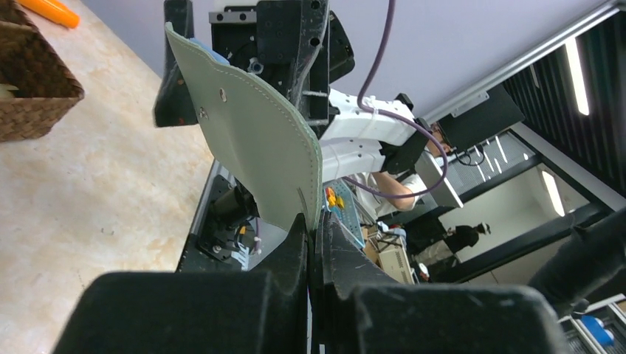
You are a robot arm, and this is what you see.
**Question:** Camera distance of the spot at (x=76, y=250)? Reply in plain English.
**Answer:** The spot at (x=76, y=250) lies at roughly 35.0 cm from the camera.

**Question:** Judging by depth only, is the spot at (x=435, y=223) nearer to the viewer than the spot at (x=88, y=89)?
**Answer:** no

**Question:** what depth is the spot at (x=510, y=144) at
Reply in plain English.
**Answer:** The spot at (x=510, y=144) appears at a camera distance of 429.2 cm.

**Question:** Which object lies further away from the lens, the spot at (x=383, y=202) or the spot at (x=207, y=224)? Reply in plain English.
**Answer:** Between the spot at (x=207, y=224) and the spot at (x=383, y=202), the one that lies farther from the camera is the spot at (x=383, y=202).

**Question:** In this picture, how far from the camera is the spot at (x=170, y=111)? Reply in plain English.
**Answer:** The spot at (x=170, y=111) is at a depth of 21.7 cm.

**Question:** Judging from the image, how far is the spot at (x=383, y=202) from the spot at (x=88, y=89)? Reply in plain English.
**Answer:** The spot at (x=383, y=202) and the spot at (x=88, y=89) are 135.6 cm apart.

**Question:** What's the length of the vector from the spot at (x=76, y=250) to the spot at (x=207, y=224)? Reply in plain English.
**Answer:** As the crow flies, the spot at (x=76, y=250) to the spot at (x=207, y=224) is 21.2 cm.

